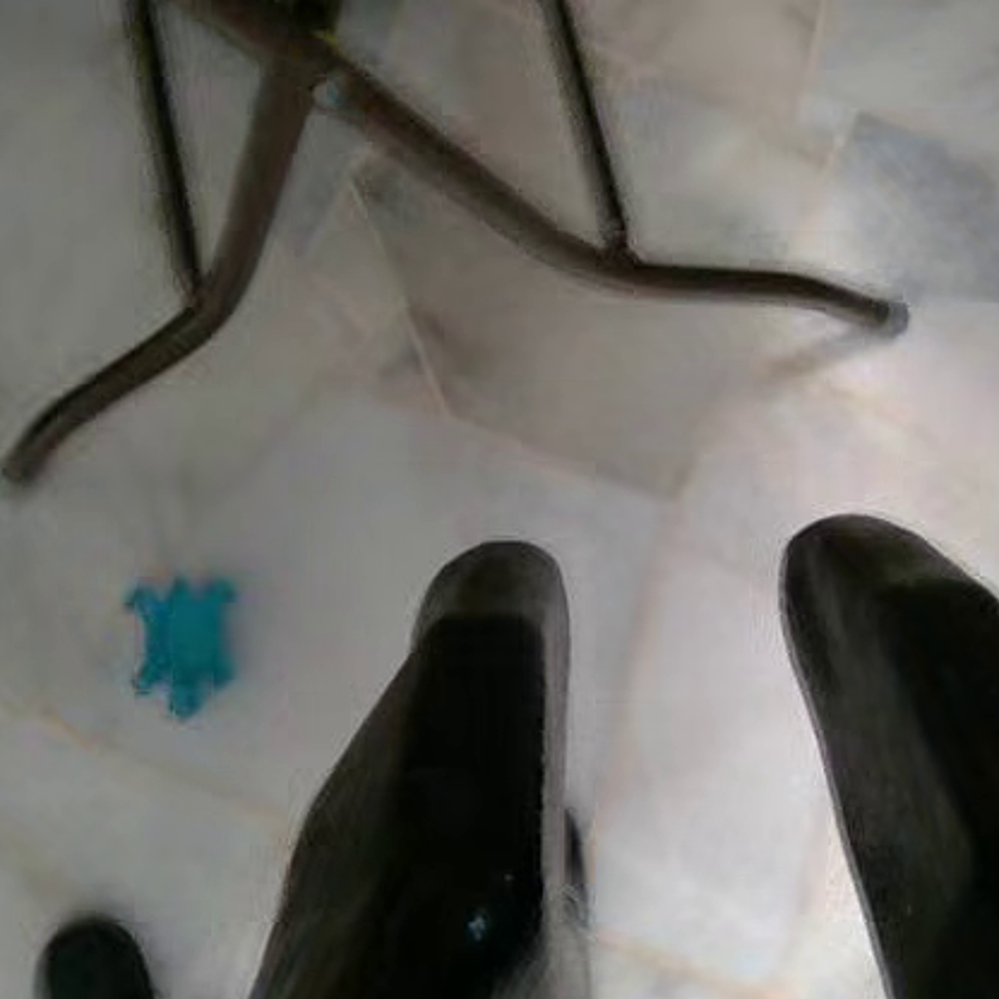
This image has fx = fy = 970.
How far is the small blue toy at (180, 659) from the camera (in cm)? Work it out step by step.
Real size ≈ 9.1 cm
Endpoints: (180, 579), (180, 716)
Apparent size = 716 - 579 = 137 px
Distance from the camera = focal length · real size / apparent size = 970 · 9.1 / 137 = 64.4 cm
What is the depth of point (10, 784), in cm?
64.0
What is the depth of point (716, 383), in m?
0.688
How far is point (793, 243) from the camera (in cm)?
71.4
